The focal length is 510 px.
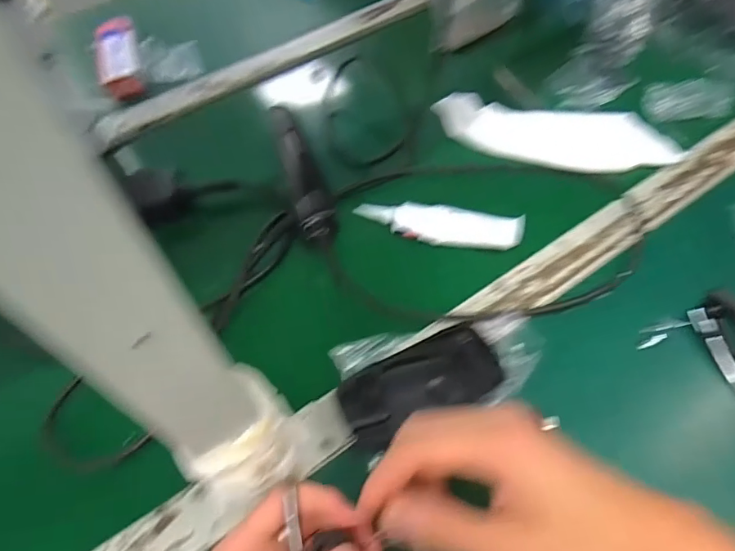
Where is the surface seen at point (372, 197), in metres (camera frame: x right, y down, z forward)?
(0.005, -0.079, 0.514)

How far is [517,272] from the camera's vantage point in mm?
428

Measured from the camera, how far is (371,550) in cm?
26.1

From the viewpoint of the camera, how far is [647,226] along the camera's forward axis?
0.42 metres

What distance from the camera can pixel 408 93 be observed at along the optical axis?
0.59m

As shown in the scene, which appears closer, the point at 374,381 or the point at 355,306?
the point at 374,381

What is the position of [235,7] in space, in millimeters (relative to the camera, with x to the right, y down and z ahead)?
(-243, -493, 939)

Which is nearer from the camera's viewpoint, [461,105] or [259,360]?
[259,360]

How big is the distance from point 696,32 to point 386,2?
15.40 inches

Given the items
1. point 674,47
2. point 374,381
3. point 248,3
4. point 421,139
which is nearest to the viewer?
point 374,381

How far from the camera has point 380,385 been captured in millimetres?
352

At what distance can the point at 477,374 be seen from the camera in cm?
36.3

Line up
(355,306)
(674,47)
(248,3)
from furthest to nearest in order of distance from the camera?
(248,3) > (674,47) > (355,306)

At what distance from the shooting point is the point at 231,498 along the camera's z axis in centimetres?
29.3

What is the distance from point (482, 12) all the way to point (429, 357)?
1.565 ft

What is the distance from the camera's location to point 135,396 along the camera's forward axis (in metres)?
0.19

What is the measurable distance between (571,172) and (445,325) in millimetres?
232

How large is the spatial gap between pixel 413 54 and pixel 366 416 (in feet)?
1.57

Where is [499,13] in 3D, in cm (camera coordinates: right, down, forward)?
(16.8, -33.2, 64.1)

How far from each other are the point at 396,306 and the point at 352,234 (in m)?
0.09

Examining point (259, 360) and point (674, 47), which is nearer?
point (259, 360)

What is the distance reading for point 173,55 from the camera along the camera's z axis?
0.65 metres

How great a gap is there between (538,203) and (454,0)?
0.29 metres
